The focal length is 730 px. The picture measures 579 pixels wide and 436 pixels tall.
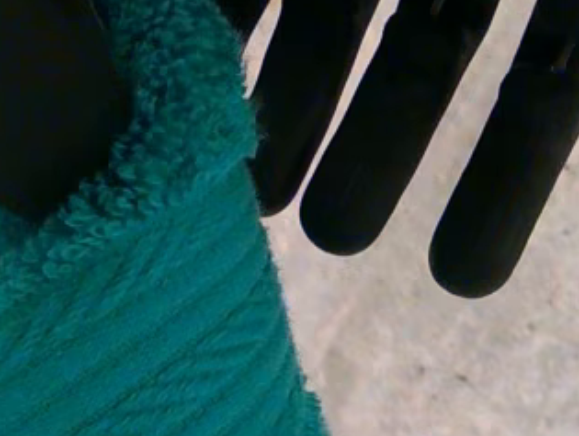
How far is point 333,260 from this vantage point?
2.452 ft

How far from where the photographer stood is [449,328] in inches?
27.19

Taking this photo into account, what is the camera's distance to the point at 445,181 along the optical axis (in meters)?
0.713

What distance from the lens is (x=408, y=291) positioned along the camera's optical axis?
2.332 feet

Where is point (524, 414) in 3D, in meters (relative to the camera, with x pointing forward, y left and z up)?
(0.653, -0.212, -0.178)

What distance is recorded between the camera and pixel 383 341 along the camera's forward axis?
28.12 inches

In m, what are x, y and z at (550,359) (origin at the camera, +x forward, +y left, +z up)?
(0.651, -0.233, -0.127)

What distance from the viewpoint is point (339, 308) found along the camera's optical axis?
2.419 ft

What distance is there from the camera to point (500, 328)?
2.206ft

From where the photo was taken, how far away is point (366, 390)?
0.714 metres

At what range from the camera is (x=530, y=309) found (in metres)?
0.664

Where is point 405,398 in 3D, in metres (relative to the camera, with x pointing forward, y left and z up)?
(0.698, -0.112, -0.175)
